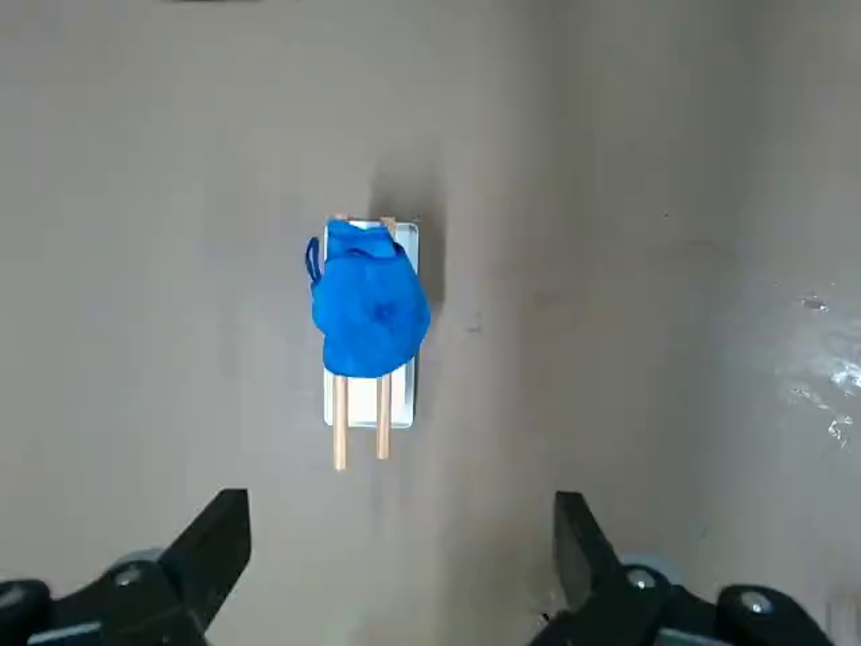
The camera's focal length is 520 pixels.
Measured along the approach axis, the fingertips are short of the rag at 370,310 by 30.5 centimetres.
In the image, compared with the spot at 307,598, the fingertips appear higher.
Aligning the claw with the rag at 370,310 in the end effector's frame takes 5.1 centimetres to the left and 3.0 centimetres up.
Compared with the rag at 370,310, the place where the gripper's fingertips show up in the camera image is lower.
